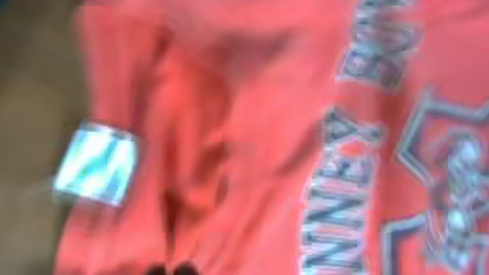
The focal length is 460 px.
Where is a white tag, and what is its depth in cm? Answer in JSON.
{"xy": [94, 165], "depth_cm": 23.4}
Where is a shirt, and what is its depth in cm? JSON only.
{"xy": [291, 82], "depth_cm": 26.3}
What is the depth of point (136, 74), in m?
0.23
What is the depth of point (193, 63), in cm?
24.6
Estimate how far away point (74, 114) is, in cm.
23.2
